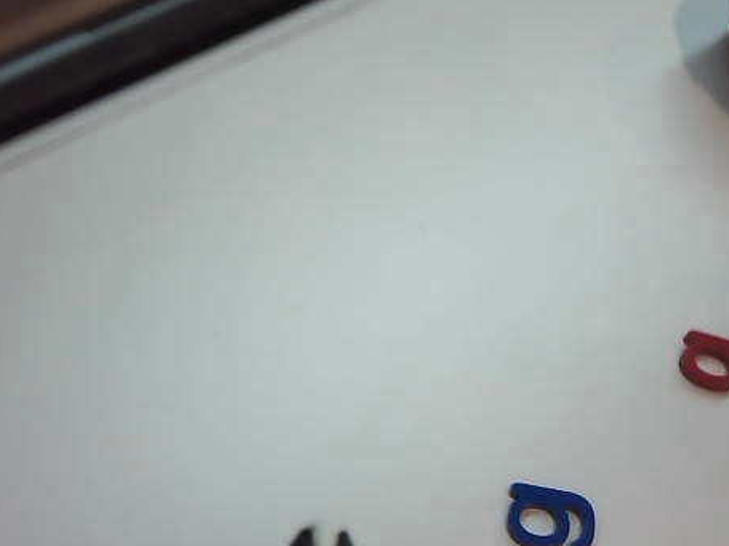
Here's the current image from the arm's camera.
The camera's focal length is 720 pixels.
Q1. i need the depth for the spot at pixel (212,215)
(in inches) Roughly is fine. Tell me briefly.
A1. The estimated depth of the spot at pixel (212,215) from the camera is 14 in.

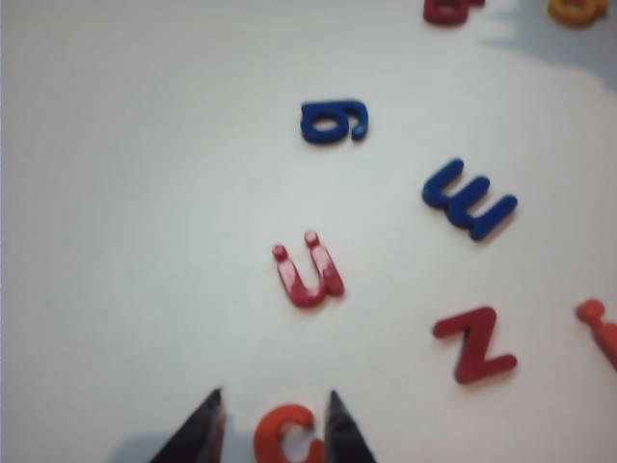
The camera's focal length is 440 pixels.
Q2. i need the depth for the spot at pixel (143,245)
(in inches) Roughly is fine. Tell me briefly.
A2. The estimated depth of the spot at pixel (143,245) from the camera is 7 in.

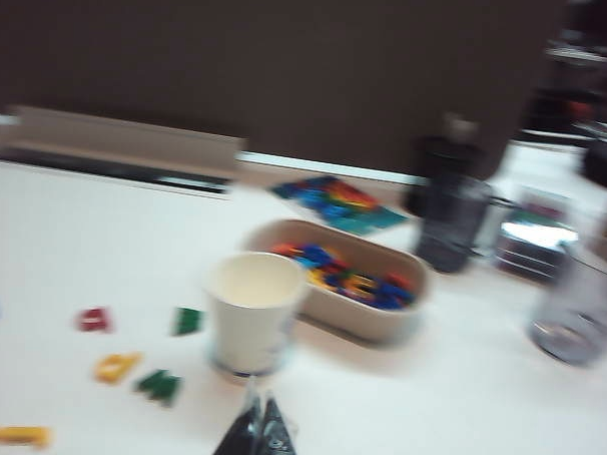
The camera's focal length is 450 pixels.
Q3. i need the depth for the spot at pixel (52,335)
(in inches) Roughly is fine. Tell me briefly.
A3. The estimated depth of the spot at pixel (52,335) from the camera is 15 in.

